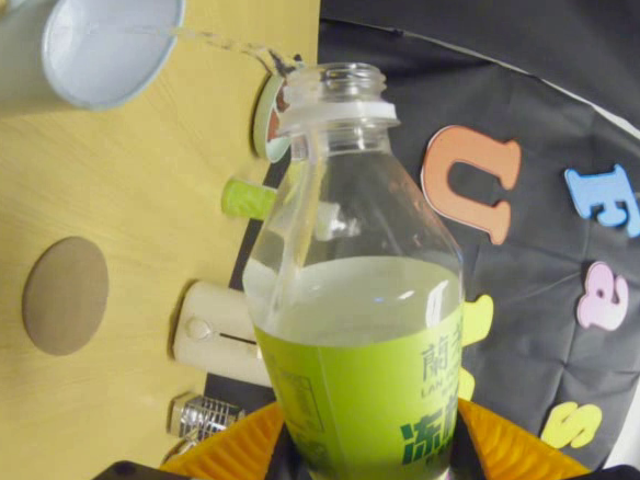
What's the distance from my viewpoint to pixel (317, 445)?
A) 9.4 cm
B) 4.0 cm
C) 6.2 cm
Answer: A)
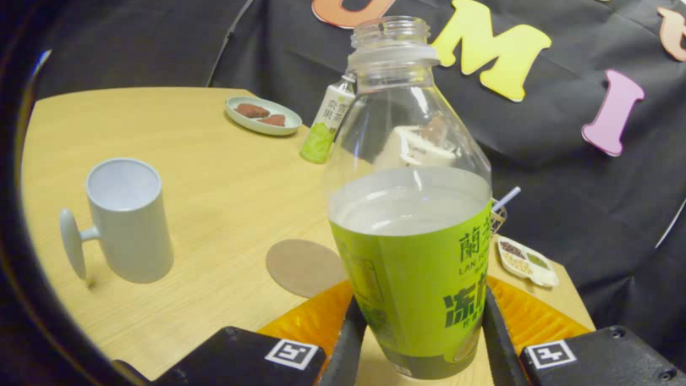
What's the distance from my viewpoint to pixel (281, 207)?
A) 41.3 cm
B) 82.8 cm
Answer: A)
